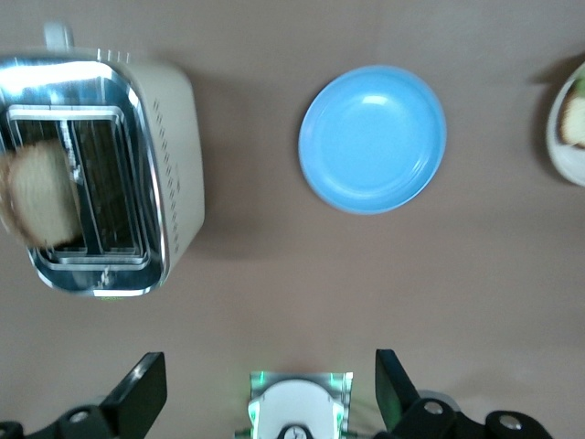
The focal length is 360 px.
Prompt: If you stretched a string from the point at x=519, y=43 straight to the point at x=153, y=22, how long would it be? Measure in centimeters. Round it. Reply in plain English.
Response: Straight line: 48 centimetres.

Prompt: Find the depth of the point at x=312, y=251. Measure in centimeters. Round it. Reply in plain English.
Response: Approximately 58 centimetres.

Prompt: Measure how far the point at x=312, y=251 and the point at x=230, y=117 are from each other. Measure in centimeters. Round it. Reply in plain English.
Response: That's roughly 24 centimetres.

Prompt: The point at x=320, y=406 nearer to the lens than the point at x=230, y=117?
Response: no

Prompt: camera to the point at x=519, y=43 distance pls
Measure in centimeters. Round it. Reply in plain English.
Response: 46 centimetres from the camera.

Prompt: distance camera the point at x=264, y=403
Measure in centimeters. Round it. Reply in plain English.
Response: The depth is 66 centimetres.

